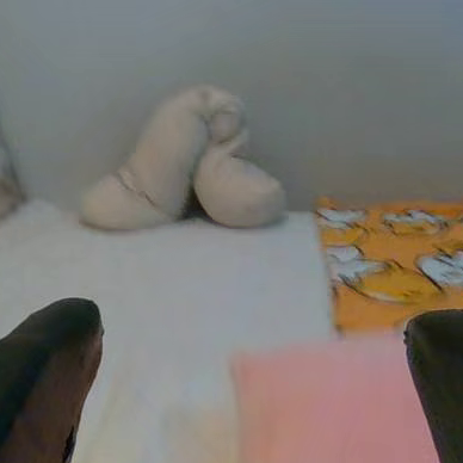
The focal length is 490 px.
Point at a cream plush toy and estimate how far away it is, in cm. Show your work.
Pixel: (192, 143)
Edges: (179, 94), (183, 214)
Size in pixels = sqrt((183 - 179)^2 + (214 - 94)^2) = 120 px
True size: about 25.7 cm
Depth = focal length * true size / size in pixels = 490 * 25.7 / 120 = 104.9 cm
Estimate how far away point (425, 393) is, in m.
0.096
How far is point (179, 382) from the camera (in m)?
0.526
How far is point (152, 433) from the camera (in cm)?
45.2
